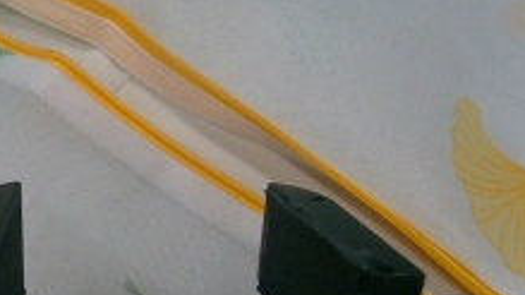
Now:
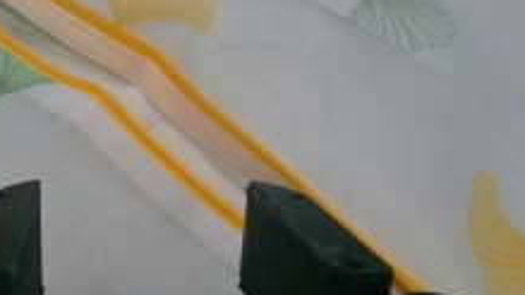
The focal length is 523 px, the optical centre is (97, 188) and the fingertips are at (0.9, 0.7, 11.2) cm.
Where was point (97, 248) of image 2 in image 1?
[69, 218]
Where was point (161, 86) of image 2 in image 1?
[125, 46]
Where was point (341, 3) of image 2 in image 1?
out of view
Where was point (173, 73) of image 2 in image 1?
[136, 31]
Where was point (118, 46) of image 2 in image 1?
[76, 9]
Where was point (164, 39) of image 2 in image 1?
out of view
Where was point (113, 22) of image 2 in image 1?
out of view
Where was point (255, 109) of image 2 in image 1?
[222, 58]
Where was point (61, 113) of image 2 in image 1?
[21, 85]
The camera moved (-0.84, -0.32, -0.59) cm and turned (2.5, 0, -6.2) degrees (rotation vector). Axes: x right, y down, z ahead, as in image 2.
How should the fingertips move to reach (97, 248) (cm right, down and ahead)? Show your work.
In image 1: (69, 218)
Lens distortion: small
With the camera's turn undone = (69, 218) rotated by (-2.5, 0, 6.2) degrees = (65, 238)
Disparity in x = 65 - 97 = -32 px
Pixels from centre = 65 - 97 = -32 px
Depth = (focal length * move right - pixels from centre * move ahead) / disparity = (523 * (-0.84) - (-32) * (-0.59)) / (-32) = (-439.32 - 18.88) / (-32) = -458.2 / (-32) = 14.3 cm
Right of the camera = (x - centre x) * depth / focal length = (97 - 97) * 14.3 / 523 = 0.0 cm
Down from the camera = (y - centre y) * depth / focal length = (248 - 188) * 14.3 / 523 = 1.6 cm
From the fingertips = (right, down, depth) - fingertips = (0.0, 1.6, 14.3) - (0.9, 0.7, 11.2) = (-0.9, 0.9, 3.1) cm
Between the fingers? no
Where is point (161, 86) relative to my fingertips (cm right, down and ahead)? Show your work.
In image 1: (125, 46)
Lens distortion: small
With the camera's turn undone = (125, 46) rotated by (-2.5, 0, 6.2) degrees = (138, 74)
Disparity in x = 138 - 161 = -23 px
Pixels from centre = 138 - 97 = 41 px
Depth = (focal length * move right - pixels from centre * move ahead) / disparity = (523 * (-0.84) - 41 * (-0.59)) / (-23) = (-439.32 - (-24.19)) / (-23) = -415.13 / (-23) = 18.0 cm
Right of the camera = (x - centre x) * depth / focal length = (161 - 97) * 18.0 / 523 = 2.2 cm
Down from the camera = (y - centre y) * depth / focal length = (86 - 188) * 18.0 / 523 = -3.5 cm
From the fingertips = (right, down, depth) - fingertips = (2.2, -3.5, 18.0) - (0.9, 0.7, 11.2) = (1.3, -4.2, 6.8) cm
Between the fingers? no
